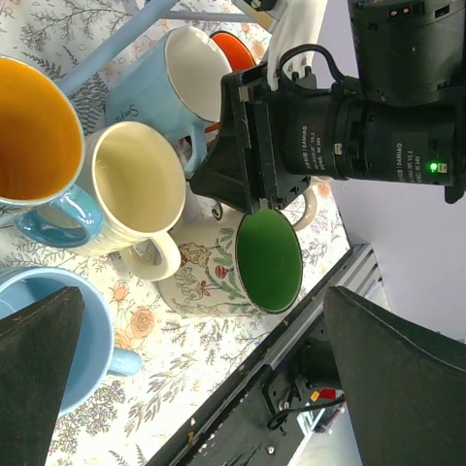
1. From the camera's view, does putting your hand on the left side of the light blue mug at (165, 96) and pushing move the light blue mug at (165, 96) toward the floral mug at (236, 279)?
yes
2. A tool is carried from the light blue mug at (165, 96) straight over to the floral mug at (236, 279). Does it head left or right in the picture?
right
